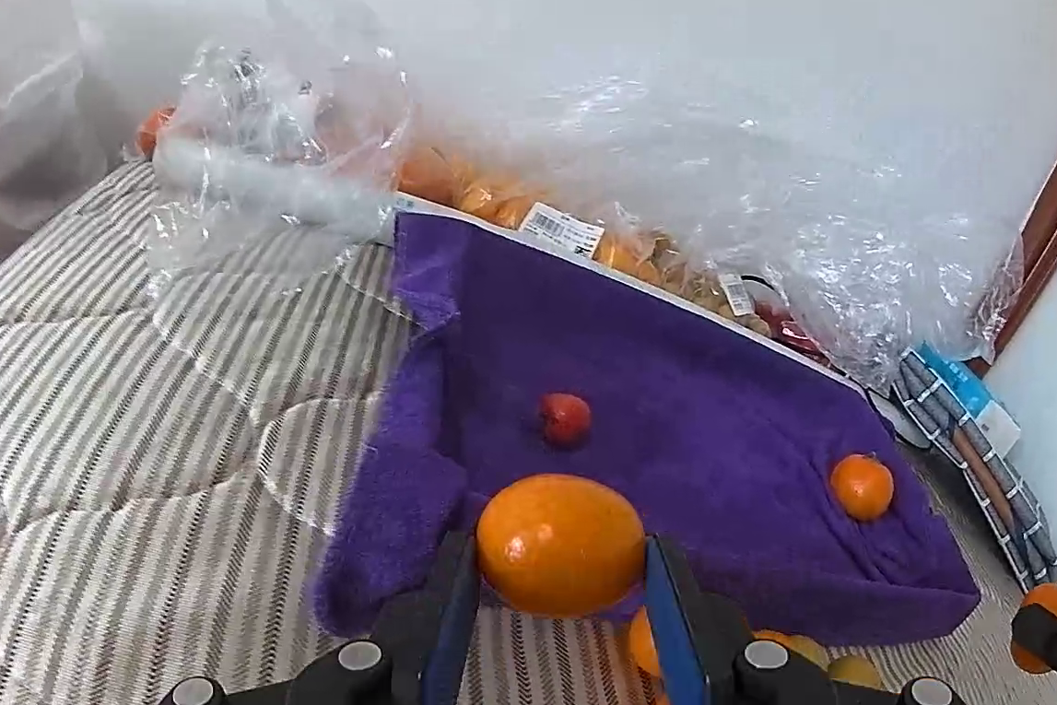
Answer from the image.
If the tangerine at <863, 488> is struck on the side facing away from the small red fruit at <566, 419>, which way does it get knocked from the camera's view, left or right?
Answer: Left
If this photo were flipped left-to-right, would the tangerine at <863, 488> appear to the left or right of the smooth oval orange fruit at <561, 544>?
Answer: Left
Subtracting the camera distance of the tangerine at <863, 488> from that of the smooth oval orange fruit at <561, 544>, is the result negative or positive?
Answer: Negative
For a time-of-flight sensor at the lens, would the small red fruit at <566, 419> or the smooth oval orange fruit at <561, 544> return its echo earlier? Answer the small red fruit at <566, 419> or the smooth oval orange fruit at <561, 544>.
Answer: The smooth oval orange fruit
